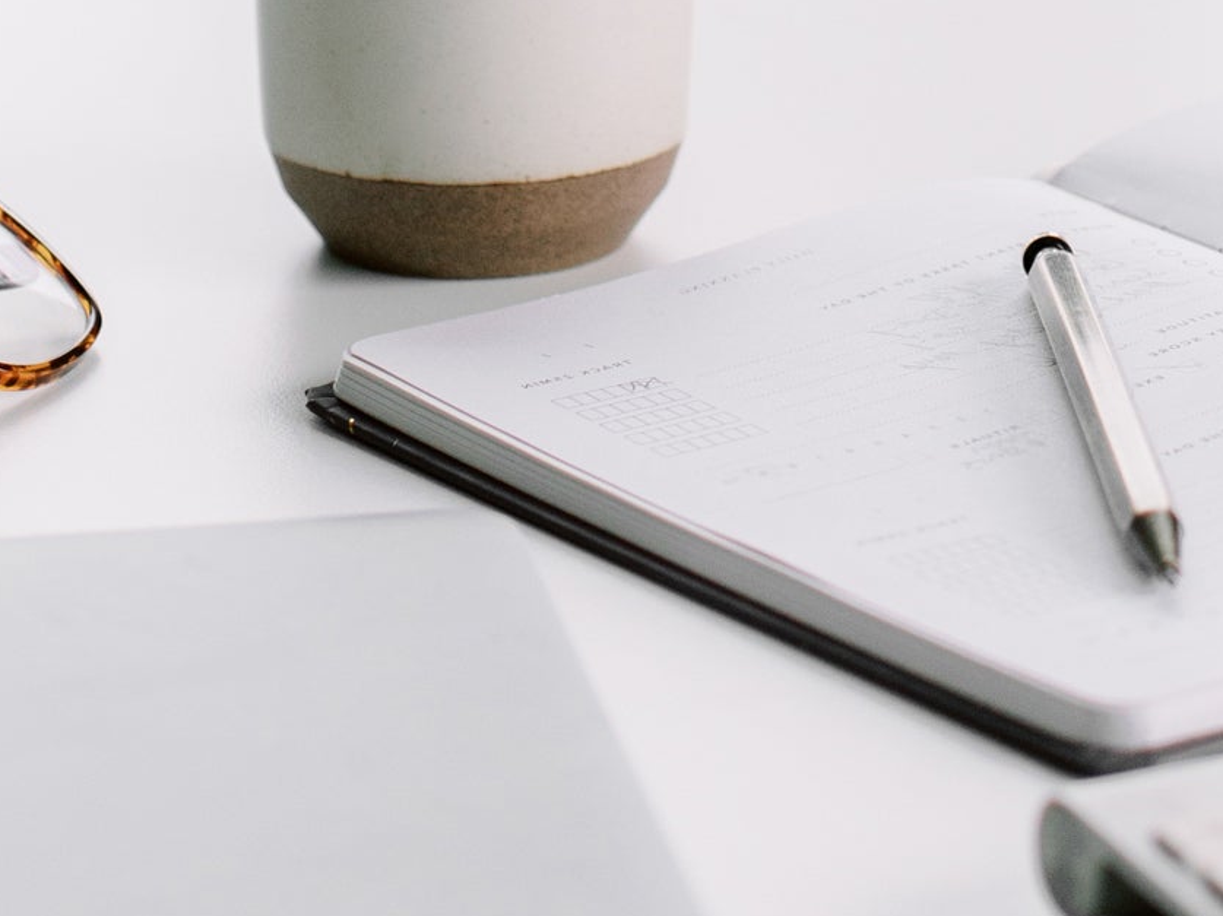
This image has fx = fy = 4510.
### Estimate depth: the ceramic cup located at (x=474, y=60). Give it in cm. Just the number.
77.2

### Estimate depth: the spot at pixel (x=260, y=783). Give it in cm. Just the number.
61.7

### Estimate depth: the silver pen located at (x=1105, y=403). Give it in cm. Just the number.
70.1

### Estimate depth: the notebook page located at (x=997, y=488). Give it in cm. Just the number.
69.1

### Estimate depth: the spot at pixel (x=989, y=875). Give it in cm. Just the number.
61.1

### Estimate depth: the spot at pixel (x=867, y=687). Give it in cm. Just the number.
65.6

